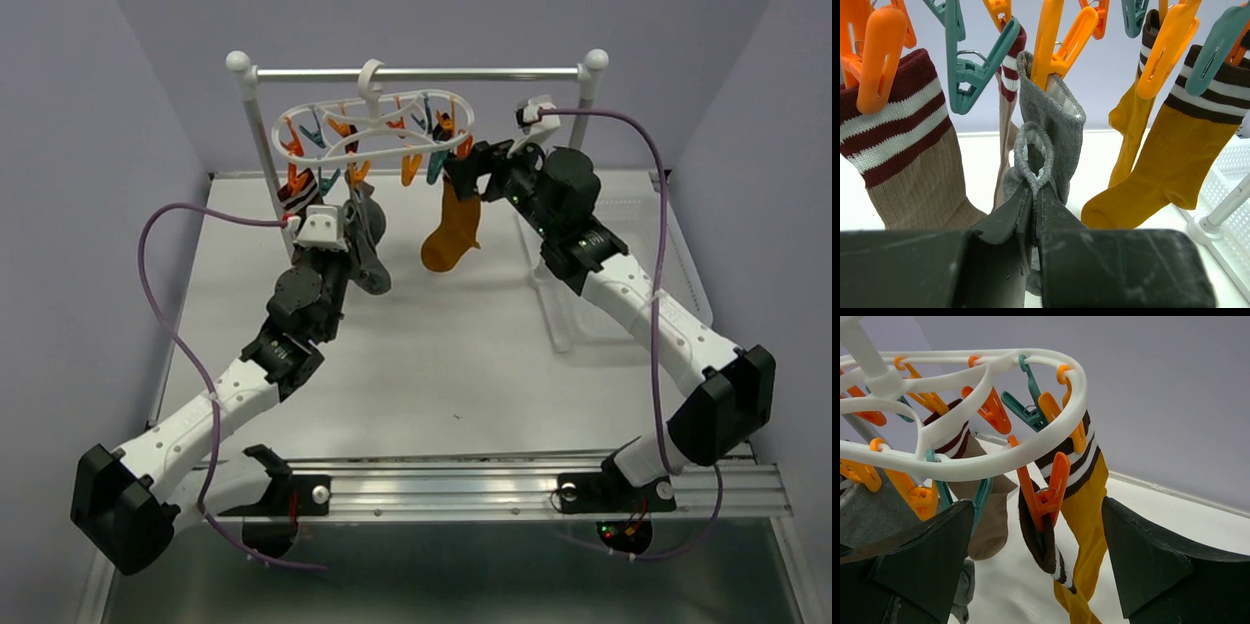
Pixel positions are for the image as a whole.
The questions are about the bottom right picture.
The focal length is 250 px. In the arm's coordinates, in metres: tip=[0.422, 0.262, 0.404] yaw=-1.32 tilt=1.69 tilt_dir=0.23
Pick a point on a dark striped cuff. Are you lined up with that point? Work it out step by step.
Dark striped cuff: at (1040, 540)
Where the gripper would land, going straight down: (1044, 524)
Error right in the picture ≈ -0.005 m
Error up in the picture ≈ -0.006 m
Picture right, in the arm's axes = (cos(yaw), sin(yaw)) = (cos(-1.32), sin(-1.32)) = (0.248, -0.969)
Picture up, in the arm's axes = (-sin(yaw), cos(yaw)) = (0.969, 0.248)
Move = error right · picture right + error up · picture up = -0.005 · (0.248, -0.969) + (-0.006) · (0.969, 0.248) = (-0.007, 0.003) m
New position = tip + move = (0.422, 0.262) + (-0.007, 0.003) = (0.415, 0.265) m
Distance to move = √((-0.007)² + 0.003²) = 0.008 m
Lined up (within 0.02 m)? 0.008 < 0.02, so yes
